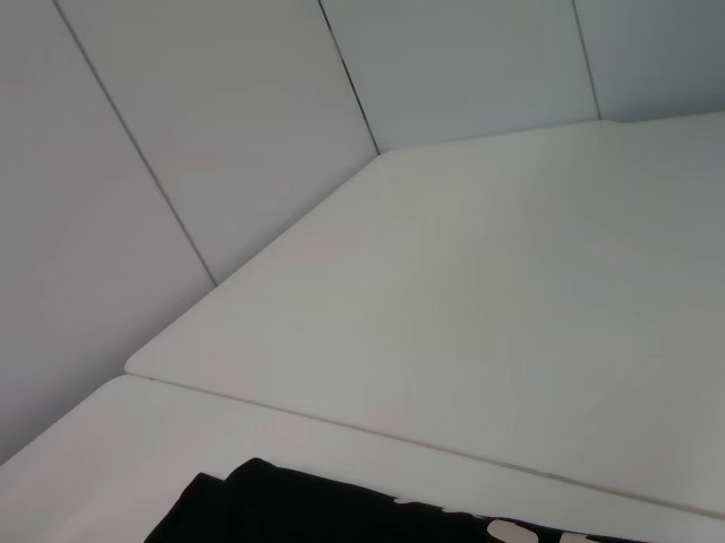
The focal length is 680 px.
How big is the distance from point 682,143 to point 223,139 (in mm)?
573

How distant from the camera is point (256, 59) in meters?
0.97

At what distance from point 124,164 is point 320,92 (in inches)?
13.31

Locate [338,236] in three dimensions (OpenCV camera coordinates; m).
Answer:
(-0.042, -0.049, 0.917)

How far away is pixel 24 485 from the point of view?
2.213 feet

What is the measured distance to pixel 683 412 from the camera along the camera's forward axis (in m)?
0.44

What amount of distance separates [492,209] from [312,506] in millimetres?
434

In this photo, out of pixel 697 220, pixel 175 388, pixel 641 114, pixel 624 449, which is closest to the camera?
pixel 624 449

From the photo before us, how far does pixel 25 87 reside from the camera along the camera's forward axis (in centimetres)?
76.1

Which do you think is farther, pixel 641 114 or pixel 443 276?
pixel 641 114

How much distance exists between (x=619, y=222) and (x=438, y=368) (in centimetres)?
24.3

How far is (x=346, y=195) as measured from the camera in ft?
3.44

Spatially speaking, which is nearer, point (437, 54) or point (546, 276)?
point (546, 276)

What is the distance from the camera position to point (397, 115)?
1.08 metres

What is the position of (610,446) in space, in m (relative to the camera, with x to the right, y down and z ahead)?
(0.152, 0.109, 0.438)

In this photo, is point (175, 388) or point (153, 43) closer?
point (175, 388)

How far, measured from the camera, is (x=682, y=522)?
0.38m

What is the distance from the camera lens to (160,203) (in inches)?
34.75

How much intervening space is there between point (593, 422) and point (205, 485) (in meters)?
0.31

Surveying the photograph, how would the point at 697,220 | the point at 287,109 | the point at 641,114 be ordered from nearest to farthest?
the point at 697,220
the point at 641,114
the point at 287,109

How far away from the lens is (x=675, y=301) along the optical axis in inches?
21.04

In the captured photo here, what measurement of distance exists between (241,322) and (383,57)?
1.559ft

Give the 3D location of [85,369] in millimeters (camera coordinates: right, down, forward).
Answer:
(-340, 115, 830)
